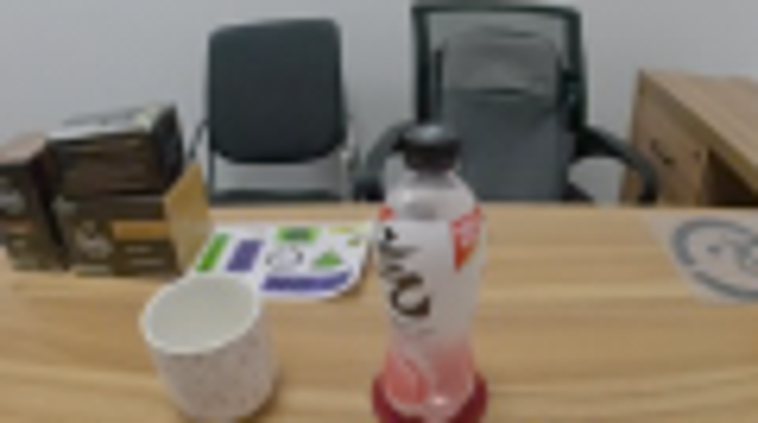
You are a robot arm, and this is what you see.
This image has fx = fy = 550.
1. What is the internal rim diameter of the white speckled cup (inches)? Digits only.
3.3
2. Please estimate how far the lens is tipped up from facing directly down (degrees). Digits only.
61
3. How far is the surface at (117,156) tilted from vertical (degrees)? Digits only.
1
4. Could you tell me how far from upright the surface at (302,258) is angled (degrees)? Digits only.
86
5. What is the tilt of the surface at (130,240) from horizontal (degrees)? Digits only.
88
